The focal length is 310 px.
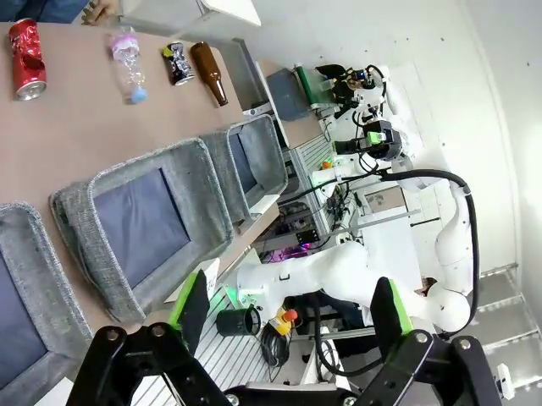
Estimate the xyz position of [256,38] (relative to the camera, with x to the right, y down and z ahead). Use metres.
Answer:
(-0.077, -1.612, 2.587)

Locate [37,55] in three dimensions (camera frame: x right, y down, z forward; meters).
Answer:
(-0.326, -0.222, 0.314)

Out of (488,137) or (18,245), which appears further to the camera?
(488,137)

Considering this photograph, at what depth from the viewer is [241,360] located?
0.822 m

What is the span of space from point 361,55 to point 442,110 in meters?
0.853

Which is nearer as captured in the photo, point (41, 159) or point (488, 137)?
point (41, 159)

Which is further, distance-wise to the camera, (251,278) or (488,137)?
(488,137)

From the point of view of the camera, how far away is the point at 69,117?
1.463 ft

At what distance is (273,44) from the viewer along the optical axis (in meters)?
2.558

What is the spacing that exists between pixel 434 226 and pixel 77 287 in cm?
297.9

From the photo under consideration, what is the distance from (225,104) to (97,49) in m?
0.399

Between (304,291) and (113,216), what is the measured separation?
0.559m

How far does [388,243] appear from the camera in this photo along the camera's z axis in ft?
5.096

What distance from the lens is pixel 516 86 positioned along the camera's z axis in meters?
1.739

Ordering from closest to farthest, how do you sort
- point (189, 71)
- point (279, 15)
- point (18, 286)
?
point (18, 286) → point (189, 71) → point (279, 15)

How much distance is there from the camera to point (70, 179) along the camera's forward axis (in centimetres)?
42.1

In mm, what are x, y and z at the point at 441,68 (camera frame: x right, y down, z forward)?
(1510, -1207, 2121)

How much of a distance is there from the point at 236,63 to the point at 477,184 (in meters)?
2.470

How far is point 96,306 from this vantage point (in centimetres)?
38.4

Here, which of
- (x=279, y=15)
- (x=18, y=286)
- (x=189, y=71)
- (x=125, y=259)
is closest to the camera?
(x=18, y=286)

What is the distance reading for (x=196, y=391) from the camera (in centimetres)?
7.3

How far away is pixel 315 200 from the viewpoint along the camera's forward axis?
1.582 m

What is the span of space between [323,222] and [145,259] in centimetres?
121.5
